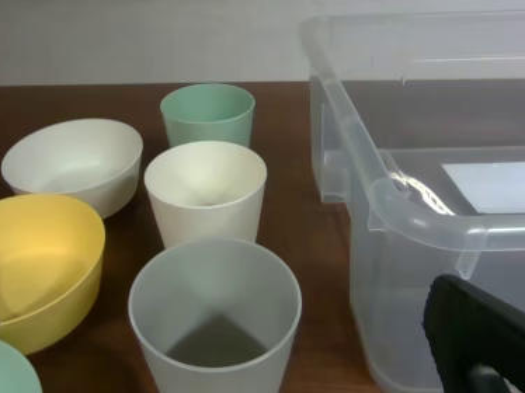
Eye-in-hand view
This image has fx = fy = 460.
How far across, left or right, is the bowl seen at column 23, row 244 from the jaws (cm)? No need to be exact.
14 cm to the left, more or less.
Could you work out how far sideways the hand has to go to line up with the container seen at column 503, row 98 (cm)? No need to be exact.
26 cm to the right to line up with the container seen at column 503, row 98.
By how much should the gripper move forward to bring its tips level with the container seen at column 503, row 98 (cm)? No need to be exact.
Estimated 32 cm.
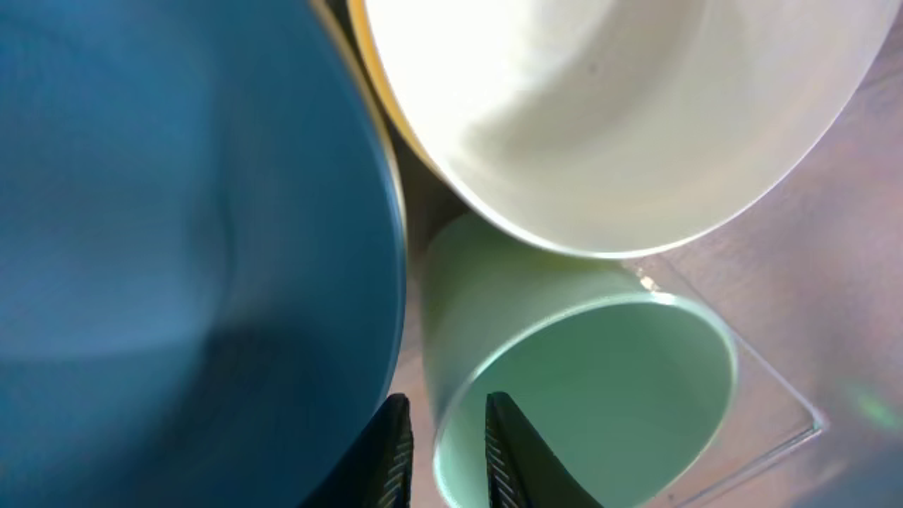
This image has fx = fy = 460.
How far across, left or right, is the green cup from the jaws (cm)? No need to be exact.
5 cm to the right, more or less.
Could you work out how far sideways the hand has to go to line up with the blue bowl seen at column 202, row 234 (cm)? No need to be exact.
7 cm to the left to line up with the blue bowl.
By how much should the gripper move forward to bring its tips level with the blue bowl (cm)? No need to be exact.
Estimated 5 cm.
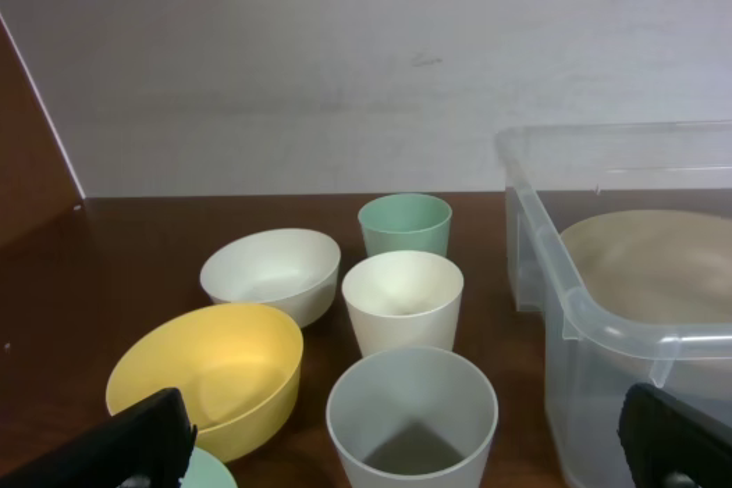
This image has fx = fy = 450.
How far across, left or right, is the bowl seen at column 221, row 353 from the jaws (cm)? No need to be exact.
14 cm to the left, more or less.
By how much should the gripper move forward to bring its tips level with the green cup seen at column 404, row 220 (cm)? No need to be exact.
Estimated 31 cm.
